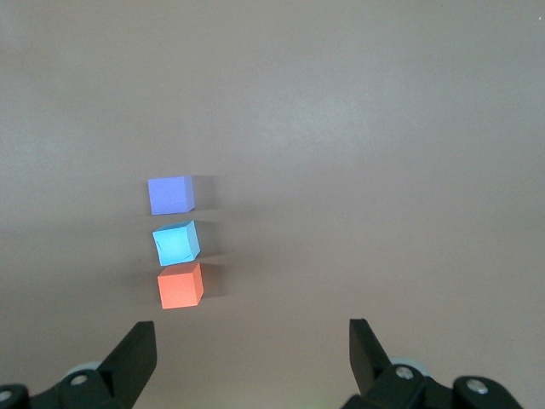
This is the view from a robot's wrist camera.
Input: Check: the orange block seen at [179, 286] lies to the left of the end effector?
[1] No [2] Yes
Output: 2
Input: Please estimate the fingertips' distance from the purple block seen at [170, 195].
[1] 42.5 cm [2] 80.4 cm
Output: 1
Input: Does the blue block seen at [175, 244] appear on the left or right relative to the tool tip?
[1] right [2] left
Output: 2
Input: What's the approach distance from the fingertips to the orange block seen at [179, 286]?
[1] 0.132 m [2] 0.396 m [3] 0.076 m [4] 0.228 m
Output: 2
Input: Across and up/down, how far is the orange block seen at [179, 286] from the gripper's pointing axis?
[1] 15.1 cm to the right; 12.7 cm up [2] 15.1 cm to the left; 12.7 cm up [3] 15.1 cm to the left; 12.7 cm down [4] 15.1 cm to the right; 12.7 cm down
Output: 3
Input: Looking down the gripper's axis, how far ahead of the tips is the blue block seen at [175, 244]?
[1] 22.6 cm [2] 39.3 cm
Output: 2
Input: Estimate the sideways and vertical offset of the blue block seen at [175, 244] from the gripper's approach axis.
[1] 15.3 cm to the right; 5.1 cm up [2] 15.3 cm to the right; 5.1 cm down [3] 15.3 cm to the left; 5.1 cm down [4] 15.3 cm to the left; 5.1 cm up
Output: 3
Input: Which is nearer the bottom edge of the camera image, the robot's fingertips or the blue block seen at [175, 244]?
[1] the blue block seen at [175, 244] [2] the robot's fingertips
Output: 2
